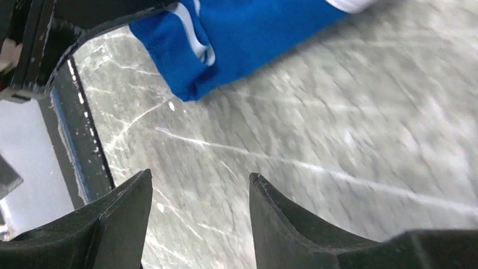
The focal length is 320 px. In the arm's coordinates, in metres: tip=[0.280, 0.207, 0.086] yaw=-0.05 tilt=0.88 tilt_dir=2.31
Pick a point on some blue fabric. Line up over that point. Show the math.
Blue fabric: pixel (263, 12)
Going straight down, the gripper lands at: (279, 141)
Offset right in the image: about -0.003 m
Offset up in the image: about 0.077 m
Image right, in the arm's axes = (cos(yaw), sin(yaw)) = (cos(-0.05), sin(-0.05)) = (0.999, -0.050)
Image up, in the arm's axes = (-sin(yaw), cos(yaw)) = (0.050, 0.999)
Move = offset right * image right + offset up * image up = -0.003 * (0.999, -0.050) + 0.077 * (0.050, 0.999) = (0.001, 0.077) m
New position = tip + move = (0.280, 0.207) + (0.001, 0.077) = (0.281, 0.284) m
Length of the move = sqrt(0.001^2 + 0.077^2) = 0.077 m
Lined up already (within 0.02 m)? 0.077 >= 0.02, so no
